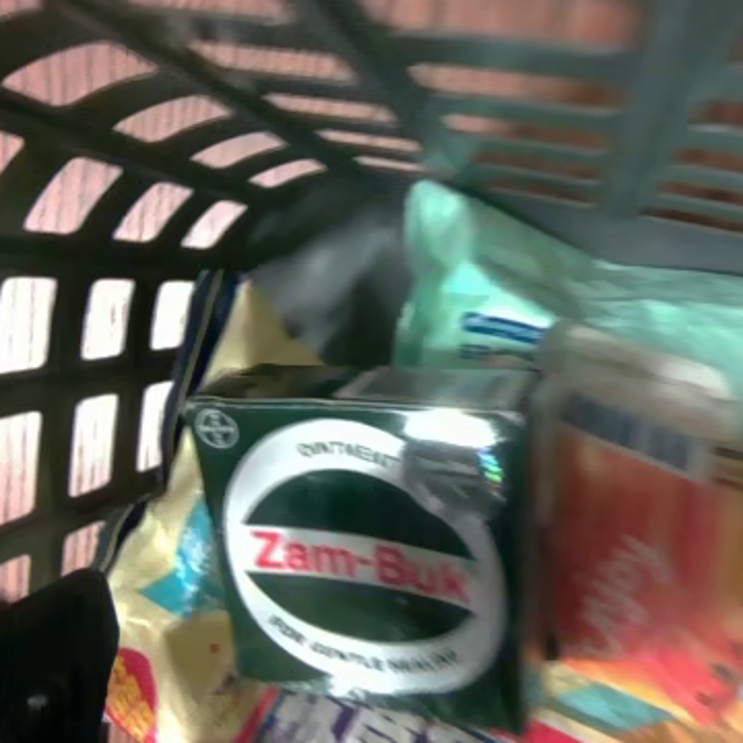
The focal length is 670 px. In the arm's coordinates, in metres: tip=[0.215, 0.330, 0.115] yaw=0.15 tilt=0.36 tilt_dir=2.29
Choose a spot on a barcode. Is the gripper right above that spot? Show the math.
Barcode: pixel (667, 446)
Going straight down, the gripper lands at: (445, 553)
Offset right in the picture ≈ 0.039 m
Offset up in the picture ≈ 0.014 m
Picture right, in the arm's axes = (cos(yaw), sin(yaw)) = (cos(0.15), sin(0.15)) = (0.989, 0.149)
Picture up, in the arm's axes = (-sin(yaw), cos(yaw)) = (-0.149, 0.989)
Move = offset right · picture right + offset up · picture up = 0.039 · (0.989, 0.149) + 0.014 · (-0.149, 0.989) = (0.036, 0.020) m
New position = tip + move = (0.215, 0.330) + (0.036, 0.020) = (0.251, 0.350) m
Distance to move = √(0.036² + 0.020²) = 0.041 m
Lined up (within 0.02 m)? 0.041 ≥ 0.02, so no
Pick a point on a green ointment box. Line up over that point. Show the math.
Green ointment box: pixel (366, 461)
Going straight down, the gripper lands at: (445, 553)
Offset right in the picture ≈ -0.014 m
Offset up in the picture ≈ 0.015 m
Picture right, in the arm's axes = (cos(yaw), sin(yaw)) = (cos(0.15), sin(0.15)) = (0.989, 0.149)
Picture up, in the arm's axes = (-sin(yaw), cos(yaw)) = (-0.149, 0.989)
Move = offset right · picture right + offset up · picture up = -0.014 · (0.989, 0.149) + 0.015 · (-0.149, 0.989) = (-0.016, 0.013) m
New position = tip + move = (0.215, 0.330) + (-0.016, 0.013) = (0.199, 0.343) m
Distance to move = √((-0.016)² + 0.013²) = 0.021 m
Lined up before moving (within 0.02 m)? 0.021 ≥ 0.02, so no
